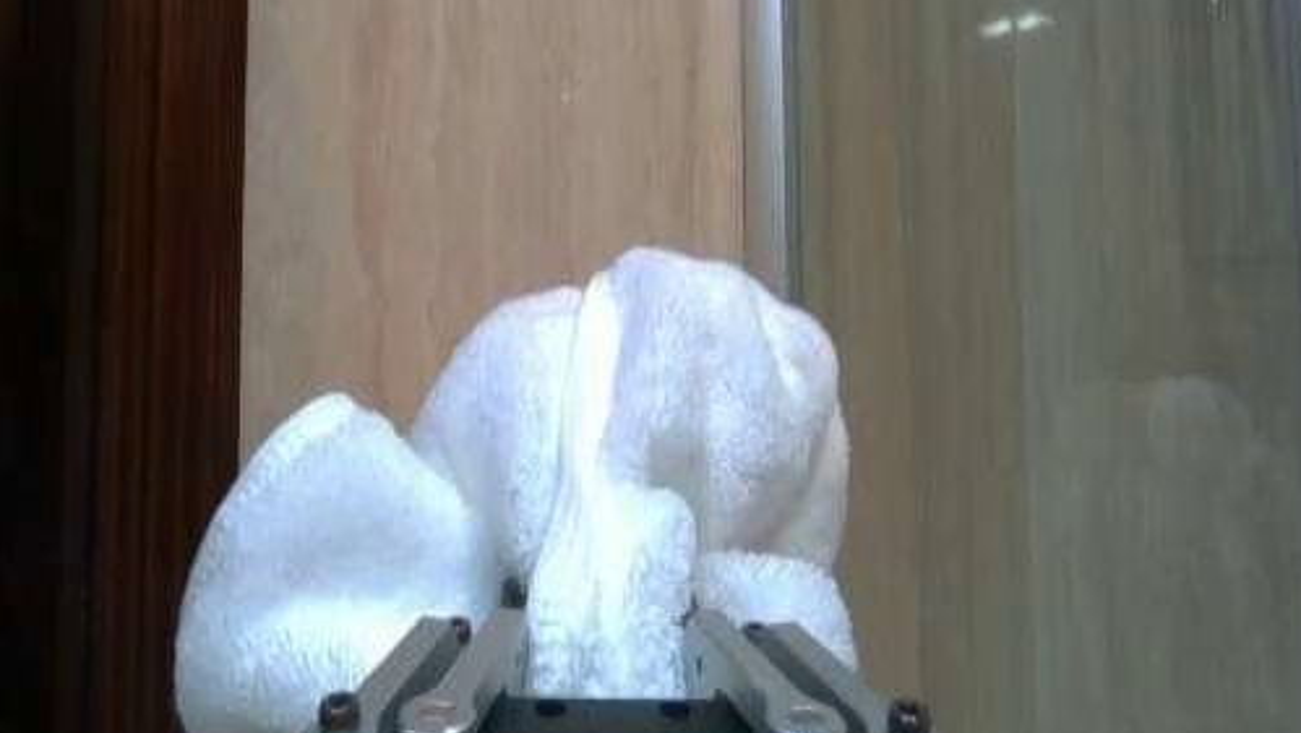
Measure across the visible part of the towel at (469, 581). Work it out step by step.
Actual size ≈ 17.7 cm
Opposite edges: (182, 717), (837, 407)
Size in pixels = √((837 - 182)² + (717 - 407)²) = 725 px
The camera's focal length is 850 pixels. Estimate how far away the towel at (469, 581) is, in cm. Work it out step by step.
Depth = focal length × actual size / size in pixels = 850 × 17.7 / 725 = 20.8 cm
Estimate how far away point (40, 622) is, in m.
0.398
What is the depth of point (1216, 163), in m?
0.583
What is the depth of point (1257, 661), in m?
0.551
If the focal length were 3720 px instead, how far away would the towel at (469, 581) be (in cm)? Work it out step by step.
Depth = focal length × actual size / size in pixels = 3720 × 17.7 / 725 = 90.8 cm
